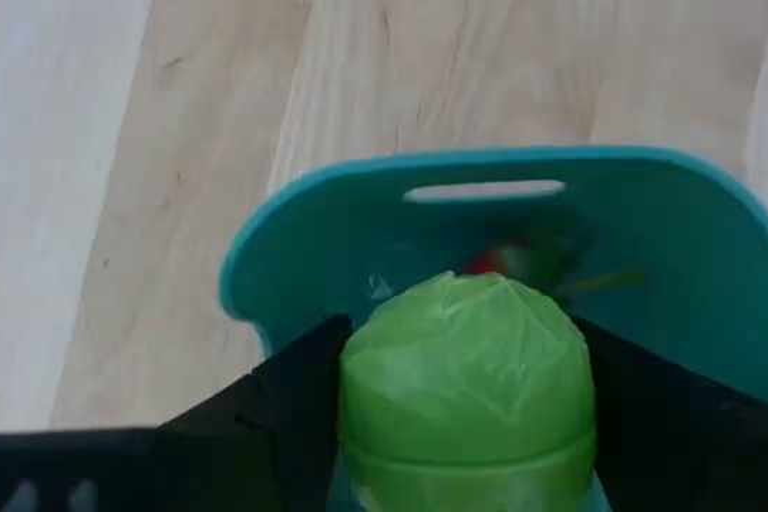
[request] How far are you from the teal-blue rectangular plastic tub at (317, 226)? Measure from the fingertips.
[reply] About 0.043 meters.
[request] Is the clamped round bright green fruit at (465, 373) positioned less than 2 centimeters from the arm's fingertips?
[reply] no
